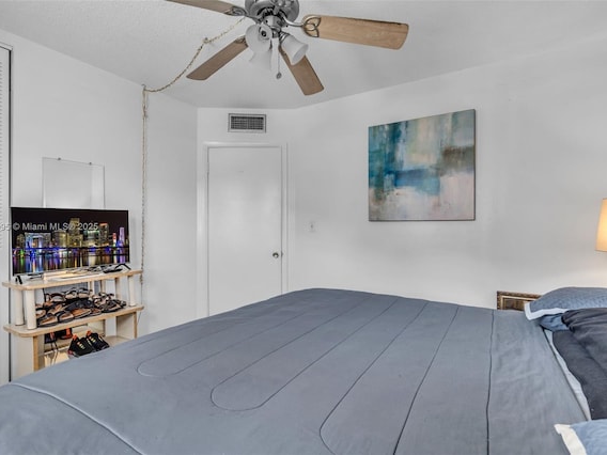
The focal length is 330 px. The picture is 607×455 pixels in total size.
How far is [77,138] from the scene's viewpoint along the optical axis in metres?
2.52

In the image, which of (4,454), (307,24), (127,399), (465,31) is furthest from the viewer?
(465,31)

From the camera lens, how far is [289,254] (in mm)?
3516

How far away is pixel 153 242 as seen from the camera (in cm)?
312

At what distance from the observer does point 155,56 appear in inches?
96.8

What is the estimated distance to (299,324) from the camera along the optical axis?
4.38ft

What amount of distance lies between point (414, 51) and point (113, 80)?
244 cm

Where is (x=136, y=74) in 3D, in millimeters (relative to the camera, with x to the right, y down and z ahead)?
(-1411, -1293, 2752)

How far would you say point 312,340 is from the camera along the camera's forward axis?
1150mm

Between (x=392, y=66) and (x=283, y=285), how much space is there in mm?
2311

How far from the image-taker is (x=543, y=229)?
2.31 meters

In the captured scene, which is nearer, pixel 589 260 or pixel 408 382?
pixel 408 382

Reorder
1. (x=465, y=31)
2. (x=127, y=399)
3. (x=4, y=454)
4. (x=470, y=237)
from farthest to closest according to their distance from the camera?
(x=470, y=237)
(x=465, y=31)
(x=127, y=399)
(x=4, y=454)

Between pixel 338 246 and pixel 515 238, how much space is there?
1497 mm

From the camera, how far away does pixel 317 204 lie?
3.40 meters

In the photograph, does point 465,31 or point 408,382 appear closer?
point 408,382

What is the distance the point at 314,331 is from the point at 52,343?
210 centimetres

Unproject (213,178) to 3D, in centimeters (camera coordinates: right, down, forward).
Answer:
(-99, -53, 356)

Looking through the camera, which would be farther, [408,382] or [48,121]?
[48,121]

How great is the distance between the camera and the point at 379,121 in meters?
3.03

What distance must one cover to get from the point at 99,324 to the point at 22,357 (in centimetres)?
56

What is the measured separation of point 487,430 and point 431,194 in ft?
7.58

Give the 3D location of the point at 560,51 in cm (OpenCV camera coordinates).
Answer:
(178, -122, 227)
